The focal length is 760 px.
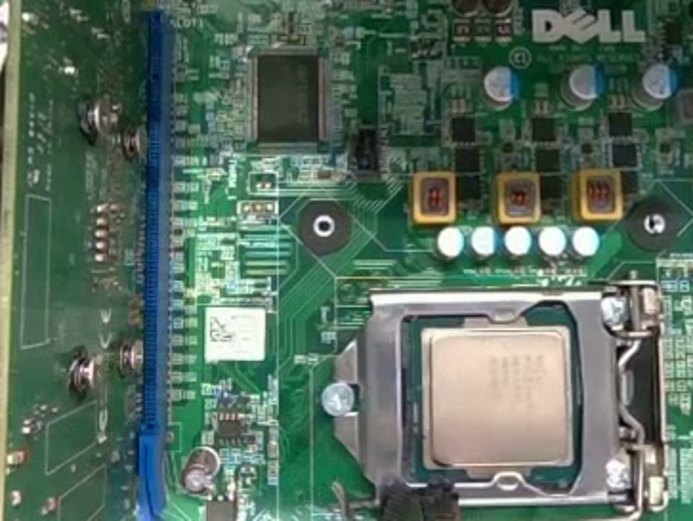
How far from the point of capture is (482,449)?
0.539ft

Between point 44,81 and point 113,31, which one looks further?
point 113,31

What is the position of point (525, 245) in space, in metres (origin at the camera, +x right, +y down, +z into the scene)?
(0.039, -0.003, 0.163)

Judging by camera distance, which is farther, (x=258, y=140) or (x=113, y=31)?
(x=258, y=140)

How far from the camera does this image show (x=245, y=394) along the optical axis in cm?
17.0

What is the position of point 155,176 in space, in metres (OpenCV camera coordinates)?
(-0.040, -0.018, 0.160)

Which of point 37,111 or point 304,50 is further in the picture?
point 304,50

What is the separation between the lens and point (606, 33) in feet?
0.561

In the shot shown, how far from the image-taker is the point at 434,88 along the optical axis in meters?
0.171

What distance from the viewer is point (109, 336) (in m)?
0.137

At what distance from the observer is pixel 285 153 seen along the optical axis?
6.73 inches

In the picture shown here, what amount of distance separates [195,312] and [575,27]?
0.358 feet

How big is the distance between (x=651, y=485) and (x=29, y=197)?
0.457 feet

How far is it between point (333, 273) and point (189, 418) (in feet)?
0.147

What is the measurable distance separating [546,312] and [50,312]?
10.4cm

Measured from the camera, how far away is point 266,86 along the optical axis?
0.170 metres

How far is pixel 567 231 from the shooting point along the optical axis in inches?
6.50
